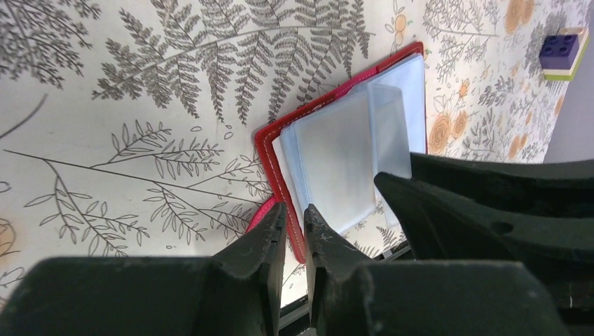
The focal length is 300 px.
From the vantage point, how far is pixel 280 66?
0.516 ft

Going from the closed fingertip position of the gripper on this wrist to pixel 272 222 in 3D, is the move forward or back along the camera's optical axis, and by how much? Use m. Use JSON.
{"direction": "back", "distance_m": 0.037}

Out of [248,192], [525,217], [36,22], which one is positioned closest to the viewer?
[36,22]

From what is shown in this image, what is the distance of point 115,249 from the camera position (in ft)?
0.427

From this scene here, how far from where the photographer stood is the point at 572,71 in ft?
1.423

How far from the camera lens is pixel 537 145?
555 millimetres

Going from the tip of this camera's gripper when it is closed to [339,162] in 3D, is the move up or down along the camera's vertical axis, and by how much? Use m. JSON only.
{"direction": "up", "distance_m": 0.024}

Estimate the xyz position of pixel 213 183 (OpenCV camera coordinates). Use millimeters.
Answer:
(-43, 6, 151)

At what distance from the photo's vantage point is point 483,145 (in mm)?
377

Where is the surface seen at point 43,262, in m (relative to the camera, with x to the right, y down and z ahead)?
(-0.029, 0.011, 0.034)

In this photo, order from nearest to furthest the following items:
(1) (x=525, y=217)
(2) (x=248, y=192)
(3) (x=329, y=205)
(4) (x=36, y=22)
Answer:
(4) (x=36, y=22) < (1) (x=525, y=217) < (2) (x=248, y=192) < (3) (x=329, y=205)

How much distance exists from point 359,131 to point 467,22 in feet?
0.561

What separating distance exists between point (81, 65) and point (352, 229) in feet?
0.660

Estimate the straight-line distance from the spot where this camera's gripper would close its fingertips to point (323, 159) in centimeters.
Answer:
4.6

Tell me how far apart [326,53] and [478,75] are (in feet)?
0.735

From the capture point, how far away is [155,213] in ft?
0.450

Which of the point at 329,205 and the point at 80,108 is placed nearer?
the point at 80,108

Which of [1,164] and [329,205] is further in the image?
[329,205]

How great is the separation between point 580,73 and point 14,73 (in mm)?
806

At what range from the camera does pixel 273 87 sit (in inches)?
6.22

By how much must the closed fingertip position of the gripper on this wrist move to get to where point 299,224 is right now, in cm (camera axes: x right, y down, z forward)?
(0.3, 1.5, 4.3)

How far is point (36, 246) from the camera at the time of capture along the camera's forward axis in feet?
0.367

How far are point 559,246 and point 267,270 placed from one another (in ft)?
0.334

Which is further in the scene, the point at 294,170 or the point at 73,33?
the point at 294,170

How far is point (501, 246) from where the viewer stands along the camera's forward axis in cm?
12.3

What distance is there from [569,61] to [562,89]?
0.616 ft

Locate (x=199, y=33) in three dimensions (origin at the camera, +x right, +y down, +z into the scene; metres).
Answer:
(-0.042, -0.059, 0.127)
